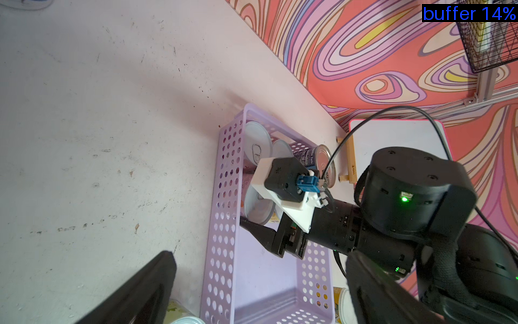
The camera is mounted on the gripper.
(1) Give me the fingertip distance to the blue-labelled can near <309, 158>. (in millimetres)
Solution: roughly 283 mm
